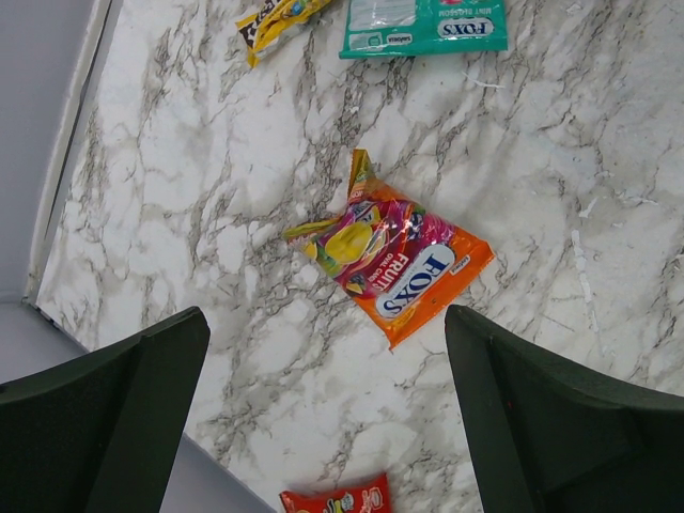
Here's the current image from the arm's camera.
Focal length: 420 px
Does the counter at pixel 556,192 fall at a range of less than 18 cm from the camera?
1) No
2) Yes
1
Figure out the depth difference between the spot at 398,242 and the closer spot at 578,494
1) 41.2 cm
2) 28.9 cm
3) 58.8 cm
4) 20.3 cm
2
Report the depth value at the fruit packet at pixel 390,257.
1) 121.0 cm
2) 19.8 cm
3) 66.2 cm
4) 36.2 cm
4
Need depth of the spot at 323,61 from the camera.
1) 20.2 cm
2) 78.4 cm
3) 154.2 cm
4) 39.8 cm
4
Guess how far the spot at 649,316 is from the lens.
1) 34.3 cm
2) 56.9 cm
1
